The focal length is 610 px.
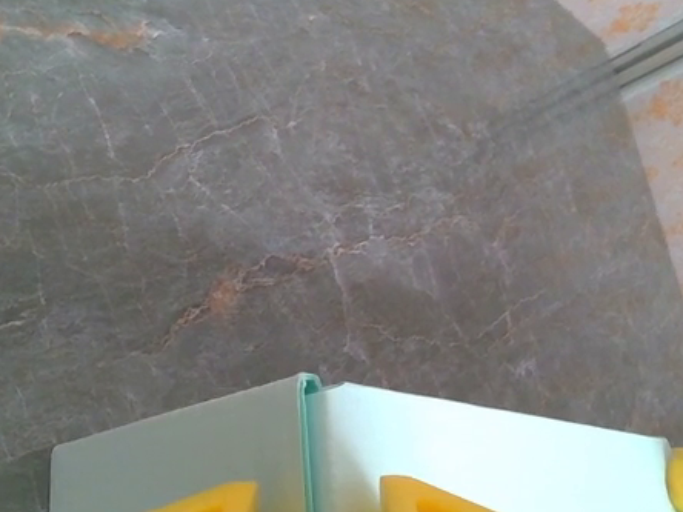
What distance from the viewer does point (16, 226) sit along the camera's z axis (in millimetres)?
169

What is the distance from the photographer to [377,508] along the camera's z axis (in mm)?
97

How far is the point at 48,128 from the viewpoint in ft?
0.61

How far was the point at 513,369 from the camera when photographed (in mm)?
340

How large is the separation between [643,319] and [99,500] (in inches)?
19.41

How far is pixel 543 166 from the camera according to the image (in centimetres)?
46.6

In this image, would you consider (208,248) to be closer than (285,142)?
Yes

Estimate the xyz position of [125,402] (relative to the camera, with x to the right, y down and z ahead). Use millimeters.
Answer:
(-64, 44, 175)

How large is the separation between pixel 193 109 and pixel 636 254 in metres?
0.46

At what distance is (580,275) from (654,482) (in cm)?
28.8

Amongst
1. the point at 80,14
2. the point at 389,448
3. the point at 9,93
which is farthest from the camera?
the point at 80,14

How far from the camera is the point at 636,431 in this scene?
43.4 centimetres

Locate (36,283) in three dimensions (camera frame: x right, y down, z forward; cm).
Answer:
(-8.7, 0.8, 16.7)

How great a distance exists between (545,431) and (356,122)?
19.5 centimetres

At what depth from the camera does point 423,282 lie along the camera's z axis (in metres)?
0.30

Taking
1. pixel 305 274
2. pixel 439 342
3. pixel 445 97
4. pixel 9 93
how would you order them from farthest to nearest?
pixel 445 97 → pixel 439 342 → pixel 305 274 → pixel 9 93

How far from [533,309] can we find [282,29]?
0.22 m

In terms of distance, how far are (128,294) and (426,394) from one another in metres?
0.15

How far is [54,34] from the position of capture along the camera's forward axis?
0.20 meters

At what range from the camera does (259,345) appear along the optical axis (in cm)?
21.7

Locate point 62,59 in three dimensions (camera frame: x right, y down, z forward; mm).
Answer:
(-92, -65, 198)

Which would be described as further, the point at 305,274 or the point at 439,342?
the point at 439,342

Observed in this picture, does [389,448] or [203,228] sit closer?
[389,448]
